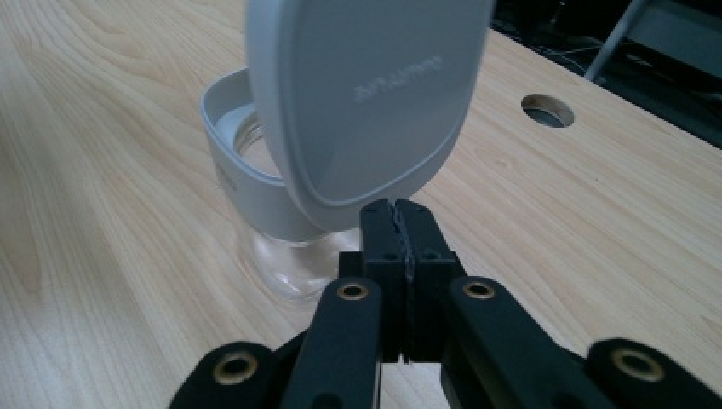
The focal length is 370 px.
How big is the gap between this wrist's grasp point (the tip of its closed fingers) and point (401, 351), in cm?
4.1

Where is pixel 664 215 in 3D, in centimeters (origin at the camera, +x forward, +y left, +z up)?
(27.7, -23.0, -0.9)

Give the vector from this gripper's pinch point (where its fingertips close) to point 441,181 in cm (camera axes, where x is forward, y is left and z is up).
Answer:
(16.5, -5.2, 2.3)

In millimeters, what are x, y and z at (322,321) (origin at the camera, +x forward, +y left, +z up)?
(62, 6, -20)

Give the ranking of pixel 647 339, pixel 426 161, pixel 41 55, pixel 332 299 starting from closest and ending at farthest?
pixel 332 299, pixel 426 161, pixel 647 339, pixel 41 55

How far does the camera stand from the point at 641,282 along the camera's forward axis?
0.784 feet

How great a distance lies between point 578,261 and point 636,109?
0.21 m

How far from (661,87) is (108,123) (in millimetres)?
2074

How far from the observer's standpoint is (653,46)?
1370mm

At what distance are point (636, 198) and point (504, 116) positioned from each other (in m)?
0.12

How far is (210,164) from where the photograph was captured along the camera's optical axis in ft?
0.88

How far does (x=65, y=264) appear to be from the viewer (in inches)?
8.27

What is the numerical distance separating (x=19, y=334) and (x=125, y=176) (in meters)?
0.11

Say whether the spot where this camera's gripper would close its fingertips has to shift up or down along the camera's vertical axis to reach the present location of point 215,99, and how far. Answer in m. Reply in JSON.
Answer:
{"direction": "up", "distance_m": 0.052}

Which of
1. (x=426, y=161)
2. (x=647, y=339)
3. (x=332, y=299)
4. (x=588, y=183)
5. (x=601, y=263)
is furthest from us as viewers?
(x=588, y=183)

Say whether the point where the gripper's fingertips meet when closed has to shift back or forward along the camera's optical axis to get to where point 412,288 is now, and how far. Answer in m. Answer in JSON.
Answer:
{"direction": "back", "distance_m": 0.034}

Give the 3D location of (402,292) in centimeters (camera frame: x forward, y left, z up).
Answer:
(8.0, -0.9, -1.9)

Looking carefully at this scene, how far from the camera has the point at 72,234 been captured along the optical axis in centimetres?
22.2

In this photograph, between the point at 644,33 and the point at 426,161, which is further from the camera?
the point at 644,33

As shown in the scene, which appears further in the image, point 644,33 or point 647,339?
point 644,33

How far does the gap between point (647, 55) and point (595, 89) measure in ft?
5.73

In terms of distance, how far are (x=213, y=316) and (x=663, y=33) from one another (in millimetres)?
1777

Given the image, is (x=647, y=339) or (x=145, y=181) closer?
(x=647, y=339)

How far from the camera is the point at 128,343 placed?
0.19 metres

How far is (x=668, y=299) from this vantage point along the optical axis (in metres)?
0.23

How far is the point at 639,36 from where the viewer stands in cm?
139.1

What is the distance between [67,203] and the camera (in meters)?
0.23
